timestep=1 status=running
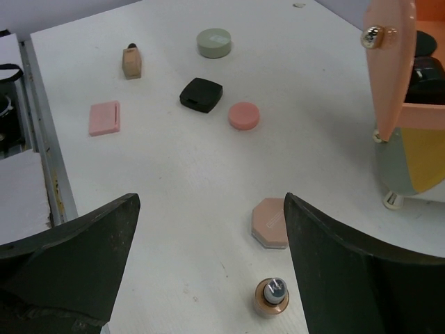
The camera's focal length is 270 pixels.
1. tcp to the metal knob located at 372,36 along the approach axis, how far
7.9 inches
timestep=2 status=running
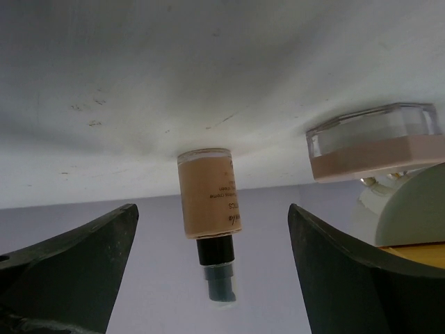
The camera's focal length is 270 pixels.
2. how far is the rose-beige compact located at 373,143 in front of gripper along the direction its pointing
0.4 inches
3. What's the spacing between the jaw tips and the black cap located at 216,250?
1.5 inches
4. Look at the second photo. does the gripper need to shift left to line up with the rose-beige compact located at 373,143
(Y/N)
N
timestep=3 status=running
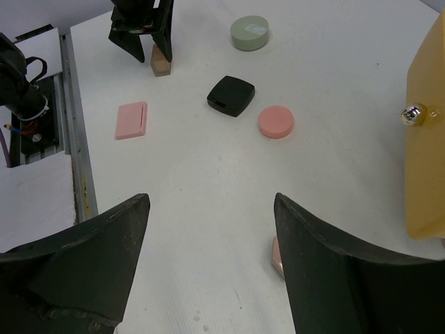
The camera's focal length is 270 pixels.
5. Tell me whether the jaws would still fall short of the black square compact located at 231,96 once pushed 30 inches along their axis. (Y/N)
N
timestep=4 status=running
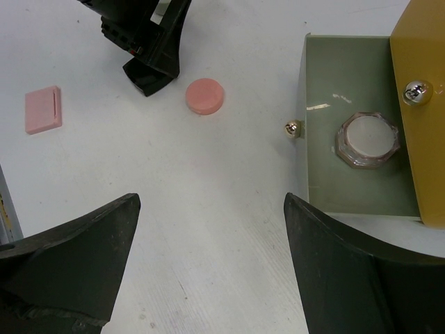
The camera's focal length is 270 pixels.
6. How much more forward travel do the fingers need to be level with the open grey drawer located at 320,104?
9.5 inches
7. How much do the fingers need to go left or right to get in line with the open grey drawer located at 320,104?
right: 5.7 inches
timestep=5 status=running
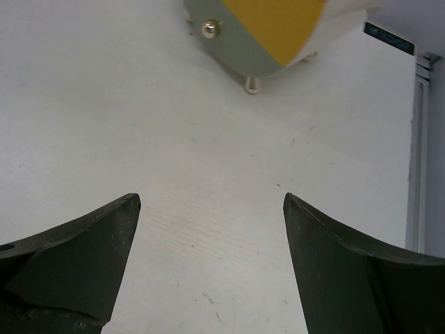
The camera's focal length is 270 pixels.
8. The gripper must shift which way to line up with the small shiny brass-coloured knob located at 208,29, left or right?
left
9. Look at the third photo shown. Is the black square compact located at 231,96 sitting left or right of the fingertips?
right
